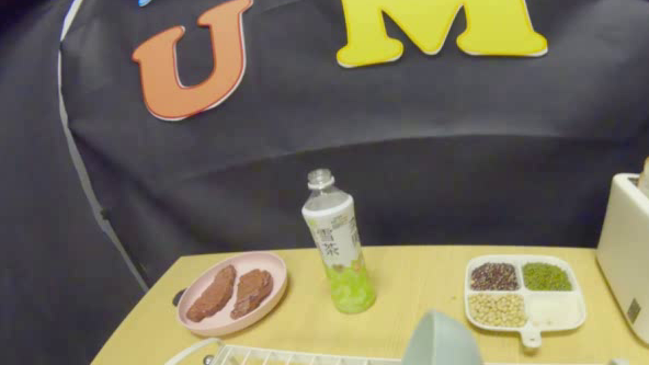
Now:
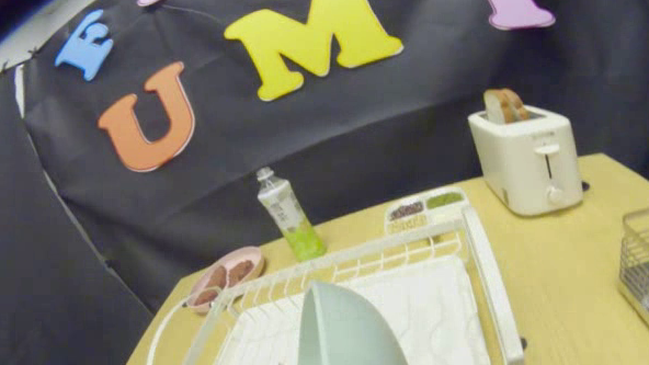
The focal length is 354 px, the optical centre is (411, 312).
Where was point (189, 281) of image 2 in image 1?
[191, 263]
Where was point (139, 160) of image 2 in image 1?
[165, 105]
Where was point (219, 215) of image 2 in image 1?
[246, 197]
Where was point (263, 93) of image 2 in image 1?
[344, 56]
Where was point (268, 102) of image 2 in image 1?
[346, 69]
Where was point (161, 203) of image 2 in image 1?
[179, 162]
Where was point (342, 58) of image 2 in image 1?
[464, 40]
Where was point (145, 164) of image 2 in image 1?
[170, 112]
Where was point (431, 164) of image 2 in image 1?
[530, 210]
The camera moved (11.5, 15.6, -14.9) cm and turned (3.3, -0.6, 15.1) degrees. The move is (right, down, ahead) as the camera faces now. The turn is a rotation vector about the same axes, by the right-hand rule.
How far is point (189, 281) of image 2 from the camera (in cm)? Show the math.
In image 1: (191, 263)
Lens distortion: too large to triangulate
Estimated depth ≈ 83.4 cm
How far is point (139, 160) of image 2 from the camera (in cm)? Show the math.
In image 1: (165, 105)
Lens distortion: too large to triangulate
Estimated depth ≈ 63.4 cm
